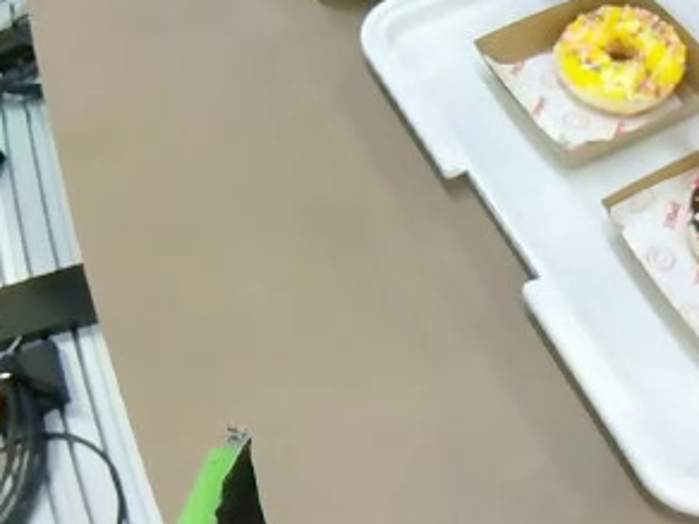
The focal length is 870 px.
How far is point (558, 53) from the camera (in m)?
0.623
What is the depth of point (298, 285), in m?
0.566
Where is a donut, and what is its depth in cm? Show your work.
Position in the image: (621, 56)
Endpoints: (565, 31), (676, 87)
Apparent size = sqrt((676 - 565)^2 + (87 - 31)^2) = 124 px
Real size: about 9.2 cm
Depth = focal length * real size / apparent size = 870 * 9.2 / 124 = 64.5 cm
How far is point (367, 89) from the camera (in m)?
0.656
